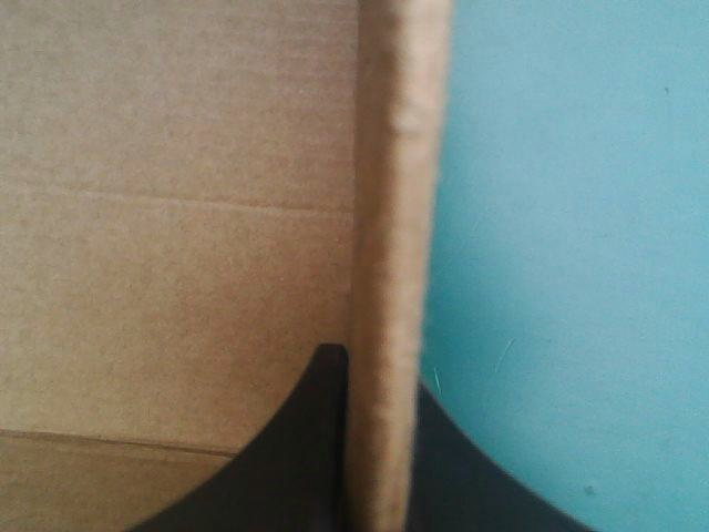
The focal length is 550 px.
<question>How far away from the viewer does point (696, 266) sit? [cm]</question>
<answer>22.9 cm</answer>
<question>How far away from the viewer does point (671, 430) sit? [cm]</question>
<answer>23.0 cm</answer>
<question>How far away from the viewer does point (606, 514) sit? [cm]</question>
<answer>23.4 cm</answer>
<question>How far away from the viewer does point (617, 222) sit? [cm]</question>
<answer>23.4 cm</answer>
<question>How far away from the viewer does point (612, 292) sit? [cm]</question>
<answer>23.4 cm</answer>
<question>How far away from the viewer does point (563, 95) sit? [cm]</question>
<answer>23.8 cm</answer>
